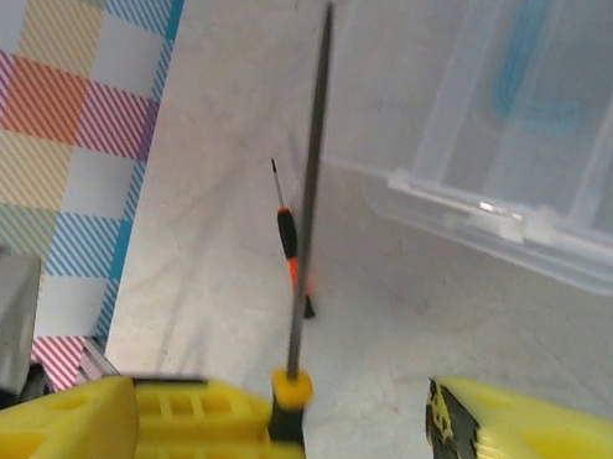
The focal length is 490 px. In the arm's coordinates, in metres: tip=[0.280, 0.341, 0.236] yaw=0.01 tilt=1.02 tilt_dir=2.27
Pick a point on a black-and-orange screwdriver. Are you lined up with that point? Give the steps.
Black-and-orange screwdriver: at (287, 234)
Spot straight below the gripper: (599, 365)
Gap right in the picture ≈ -0.205 m
Gap up in the picture ≈ 0.101 m
Picture right, in the arm's axes = (cos(yaw), sin(yaw)) = (cos(0.01), sin(0.01)) = (1.000, 0.010)
Picture up, in the arm's axes = (-sin(yaw), cos(yaw)) = (-0.010, 1.000)
Move = gap right * picture right + gap up * picture up = -0.205 * (1.000, 0.010) + 0.101 * (-0.010, 1.000) = (-0.206, 0.099) m
Goal = tip + move = (0.280, 0.341) + (-0.206, 0.099) = (0.074, 0.440) m
Length of the move = sqrt((-0.206)^2 + 0.099^2) = 0.229 m
Lined up (within 0.02 m)? 0.229 >= 0.02, so no
